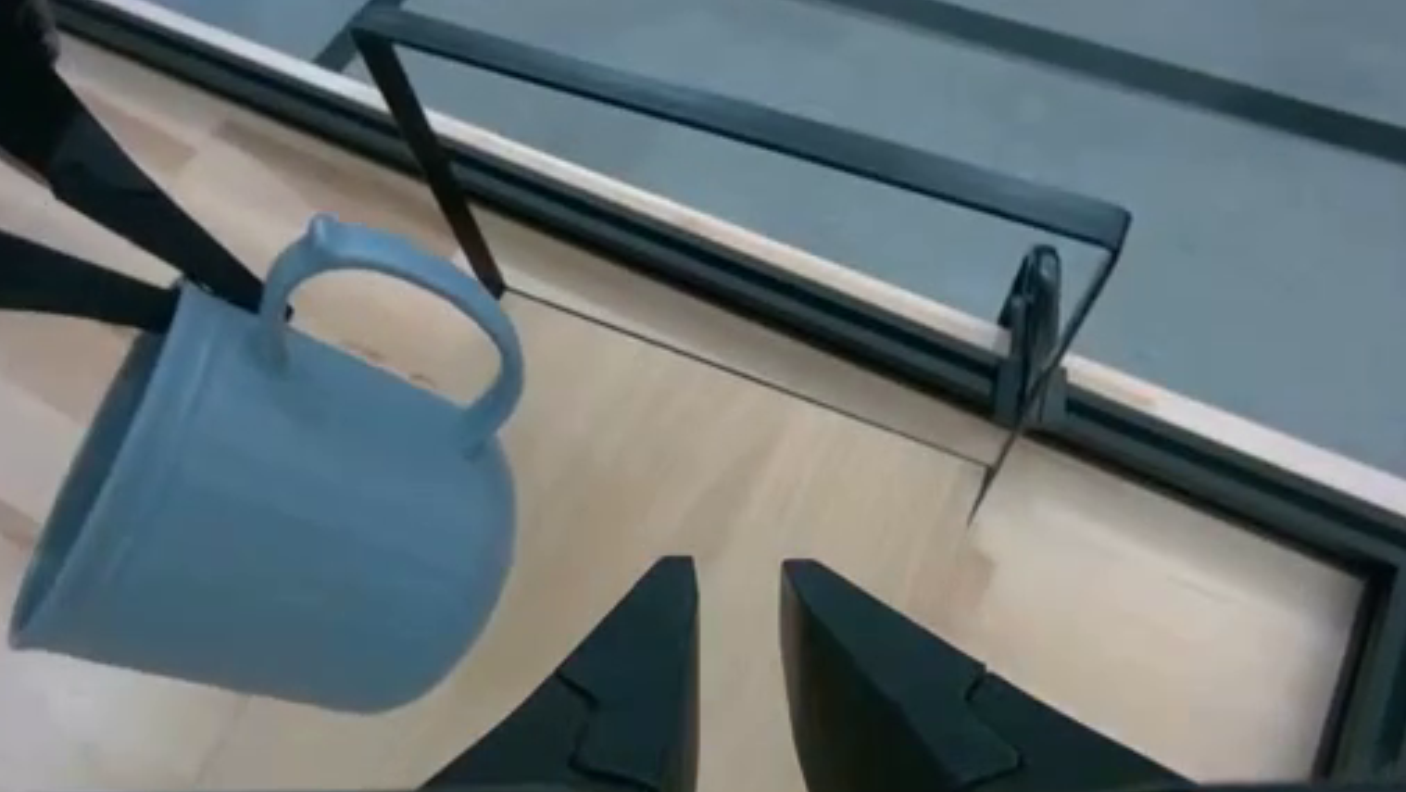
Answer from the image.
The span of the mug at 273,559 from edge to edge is 10.2 centimetres.
